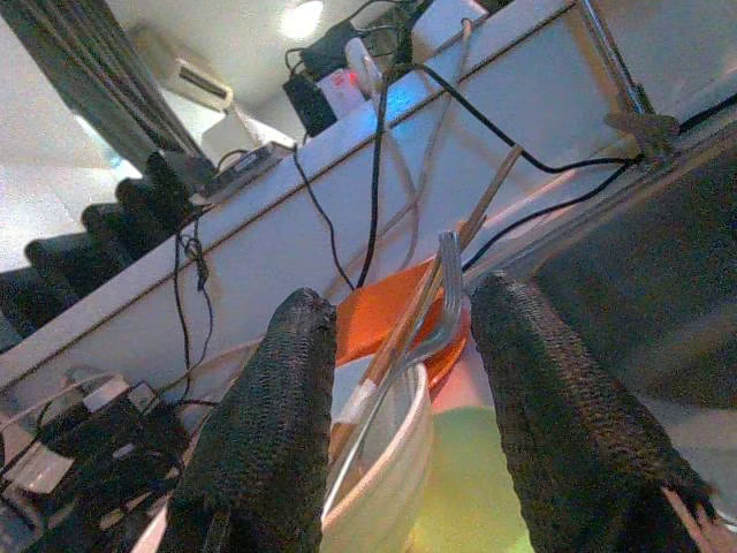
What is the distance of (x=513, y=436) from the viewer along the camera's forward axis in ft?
0.259

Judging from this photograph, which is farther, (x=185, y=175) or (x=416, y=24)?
(x=185, y=175)

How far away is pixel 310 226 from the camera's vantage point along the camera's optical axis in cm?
55.4

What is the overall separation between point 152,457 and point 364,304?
30.3 centimetres

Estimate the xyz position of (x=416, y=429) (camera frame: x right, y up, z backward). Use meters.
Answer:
(0.016, -0.057, -0.173)

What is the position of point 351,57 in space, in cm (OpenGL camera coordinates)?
(-2.3, 25.3, -53.5)

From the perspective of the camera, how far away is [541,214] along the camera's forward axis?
21.28 inches

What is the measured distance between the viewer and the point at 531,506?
72 millimetres

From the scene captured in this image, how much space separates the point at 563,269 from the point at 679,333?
13.7cm

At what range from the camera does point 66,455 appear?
509 mm

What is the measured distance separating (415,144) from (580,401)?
0.505 m

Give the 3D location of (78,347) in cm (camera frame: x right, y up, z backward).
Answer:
(-38.9, -9.4, -61.4)

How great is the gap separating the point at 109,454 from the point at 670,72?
765 mm

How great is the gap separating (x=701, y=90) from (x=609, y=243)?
0.236 meters

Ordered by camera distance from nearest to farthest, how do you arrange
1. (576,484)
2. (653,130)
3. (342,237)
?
(576,484) < (653,130) < (342,237)

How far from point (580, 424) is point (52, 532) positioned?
432mm

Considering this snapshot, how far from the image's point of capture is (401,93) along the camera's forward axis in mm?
515

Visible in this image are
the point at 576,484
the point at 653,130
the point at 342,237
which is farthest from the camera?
the point at 342,237

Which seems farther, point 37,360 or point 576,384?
point 37,360

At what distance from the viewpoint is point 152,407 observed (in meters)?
0.568

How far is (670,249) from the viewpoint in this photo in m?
0.462

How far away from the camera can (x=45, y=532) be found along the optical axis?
0.351 m
